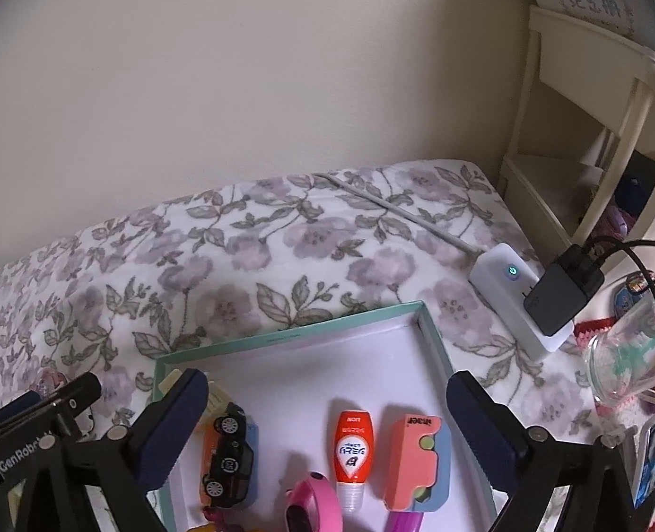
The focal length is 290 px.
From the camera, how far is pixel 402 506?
127 millimetres

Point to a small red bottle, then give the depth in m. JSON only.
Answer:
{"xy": [352, 445], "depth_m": 0.165}

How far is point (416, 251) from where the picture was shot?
11.46 inches

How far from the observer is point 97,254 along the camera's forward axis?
0.35 meters

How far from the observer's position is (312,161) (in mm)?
400

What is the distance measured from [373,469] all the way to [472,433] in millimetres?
130

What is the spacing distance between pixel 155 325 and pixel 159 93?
0.30 metres

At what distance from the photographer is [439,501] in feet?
0.42

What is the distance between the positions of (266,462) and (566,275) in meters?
0.26

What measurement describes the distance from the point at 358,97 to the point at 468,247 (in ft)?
0.78

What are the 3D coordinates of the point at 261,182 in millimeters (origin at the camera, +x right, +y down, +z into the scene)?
(-92, -118, 390)

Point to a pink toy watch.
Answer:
(315, 516)

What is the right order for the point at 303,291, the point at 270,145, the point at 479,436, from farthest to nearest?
the point at 270,145, the point at 303,291, the point at 479,436

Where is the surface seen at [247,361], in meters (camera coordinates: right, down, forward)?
(-0.067, 0.080, 0.230)

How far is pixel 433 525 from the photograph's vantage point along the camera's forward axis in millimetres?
134

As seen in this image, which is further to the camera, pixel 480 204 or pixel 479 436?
pixel 480 204

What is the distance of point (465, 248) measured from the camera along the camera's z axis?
11.25 inches

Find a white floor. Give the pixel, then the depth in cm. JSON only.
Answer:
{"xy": [296, 383], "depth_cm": 21.6}

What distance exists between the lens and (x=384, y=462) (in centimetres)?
17.1

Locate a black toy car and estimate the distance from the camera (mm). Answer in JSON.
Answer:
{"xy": [228, 457], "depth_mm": 140}

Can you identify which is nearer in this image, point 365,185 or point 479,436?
point 479,436
